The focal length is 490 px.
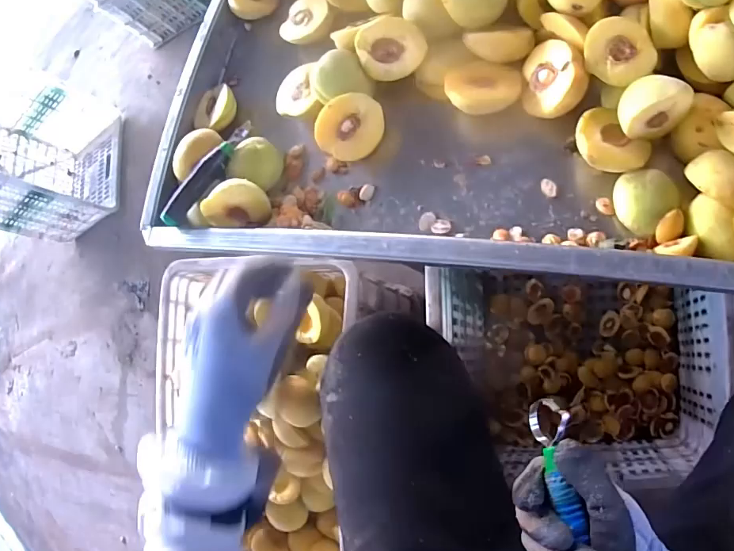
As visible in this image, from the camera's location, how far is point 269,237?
0.452 m

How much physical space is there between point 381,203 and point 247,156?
0.154 m

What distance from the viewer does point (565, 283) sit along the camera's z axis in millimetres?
742

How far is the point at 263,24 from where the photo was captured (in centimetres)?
58.9

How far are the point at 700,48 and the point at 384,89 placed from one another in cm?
32.1

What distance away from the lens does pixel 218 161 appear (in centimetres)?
49.1

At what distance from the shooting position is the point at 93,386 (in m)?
1.202

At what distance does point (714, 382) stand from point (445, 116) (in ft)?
1.396

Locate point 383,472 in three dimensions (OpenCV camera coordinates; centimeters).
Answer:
(1.1, 17.6, 41.5)

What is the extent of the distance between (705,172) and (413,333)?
31.0 cm

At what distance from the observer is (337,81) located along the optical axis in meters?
0.466

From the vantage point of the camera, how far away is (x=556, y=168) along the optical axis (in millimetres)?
404

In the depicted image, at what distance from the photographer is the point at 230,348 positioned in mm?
316

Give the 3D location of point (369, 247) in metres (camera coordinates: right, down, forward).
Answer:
(0.002, -0.023, 0.400)

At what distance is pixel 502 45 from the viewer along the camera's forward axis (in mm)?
400

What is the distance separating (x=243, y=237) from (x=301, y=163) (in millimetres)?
106

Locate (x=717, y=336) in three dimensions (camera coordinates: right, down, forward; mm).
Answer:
(387, 65, 438)
